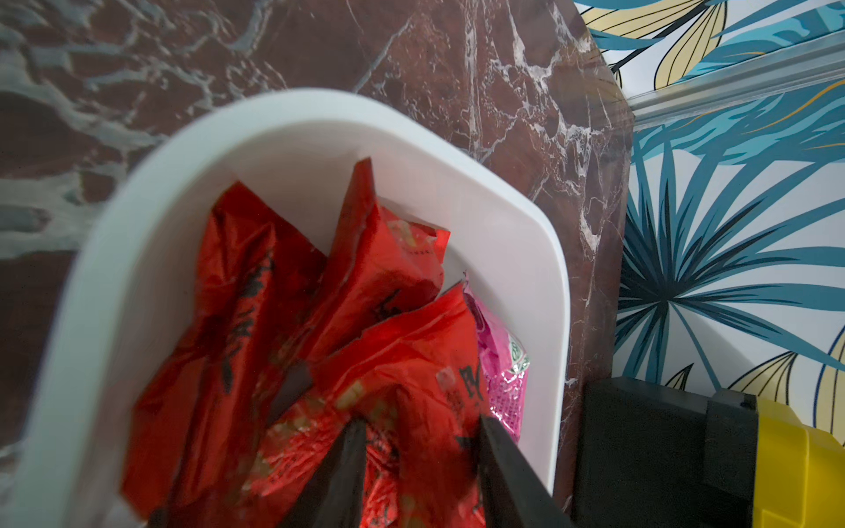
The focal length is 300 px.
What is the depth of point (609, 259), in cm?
38.1
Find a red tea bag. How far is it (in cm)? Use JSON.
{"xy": [383, 277], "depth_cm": 8.7}
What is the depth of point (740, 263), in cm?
37.4
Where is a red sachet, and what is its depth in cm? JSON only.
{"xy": [203, 402], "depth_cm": 8.0}
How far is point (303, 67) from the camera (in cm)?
12.1
